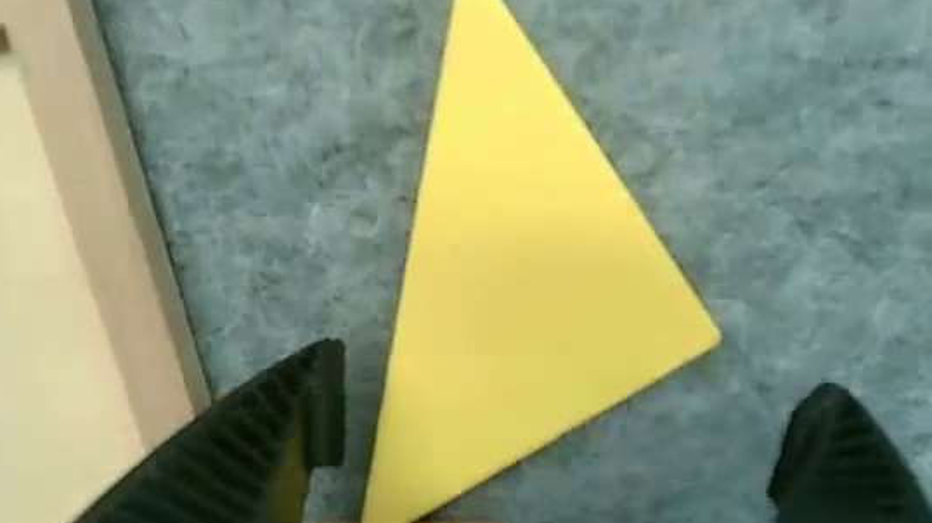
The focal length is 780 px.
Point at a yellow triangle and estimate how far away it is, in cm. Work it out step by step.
Position in the image: (548, 303)
Opposite edges: (409, 248), (697, 299)
Apparent span = √((697 − 409)² + (299 − 248)²) = 292 px
Physical span ≈ 4.4 cm
Depth = focal length × physical span / apparent span = 780 × 4.4 / 292 = 11.8 cm
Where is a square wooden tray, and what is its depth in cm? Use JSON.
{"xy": [9, 355], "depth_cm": 13.1}
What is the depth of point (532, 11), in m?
0.114
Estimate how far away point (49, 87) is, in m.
0.111
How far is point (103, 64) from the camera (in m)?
0.114
